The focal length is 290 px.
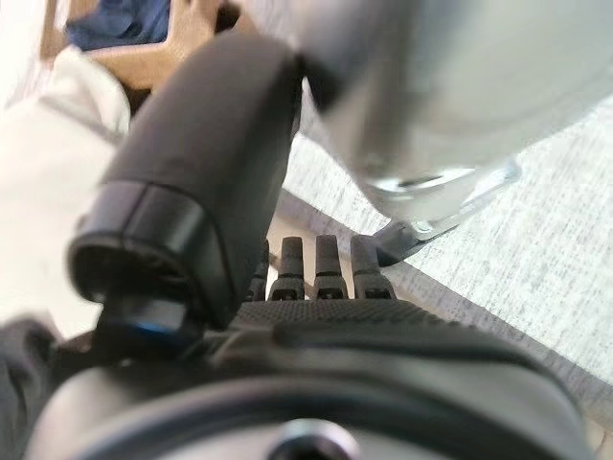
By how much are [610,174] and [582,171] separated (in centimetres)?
4.2

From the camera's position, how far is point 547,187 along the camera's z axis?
0.520 m

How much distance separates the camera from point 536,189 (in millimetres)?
525

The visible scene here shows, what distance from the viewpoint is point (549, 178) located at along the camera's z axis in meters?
0.519

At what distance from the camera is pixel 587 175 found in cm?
50.0

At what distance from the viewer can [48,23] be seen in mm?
731

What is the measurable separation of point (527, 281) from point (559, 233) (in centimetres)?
10.1

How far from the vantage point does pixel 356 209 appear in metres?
0.641

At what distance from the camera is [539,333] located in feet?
1.691

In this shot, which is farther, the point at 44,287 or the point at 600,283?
the point at 600,283

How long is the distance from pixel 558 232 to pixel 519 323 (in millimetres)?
178

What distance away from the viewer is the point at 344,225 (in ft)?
2.142

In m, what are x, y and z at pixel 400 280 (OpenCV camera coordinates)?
(0.244, 0.109, 0.602)

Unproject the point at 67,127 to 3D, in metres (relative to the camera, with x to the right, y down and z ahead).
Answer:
(-0.385, -0.178, 0.514)

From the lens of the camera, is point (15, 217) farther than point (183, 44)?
No

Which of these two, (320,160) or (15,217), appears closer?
(15,217)

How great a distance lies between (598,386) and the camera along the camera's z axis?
19.02 inches

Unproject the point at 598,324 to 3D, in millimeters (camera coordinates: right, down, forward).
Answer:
(544, 167, 487)

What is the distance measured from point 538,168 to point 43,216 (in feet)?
2.698

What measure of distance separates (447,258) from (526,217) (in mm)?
151

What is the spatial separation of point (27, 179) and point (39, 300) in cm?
21.3
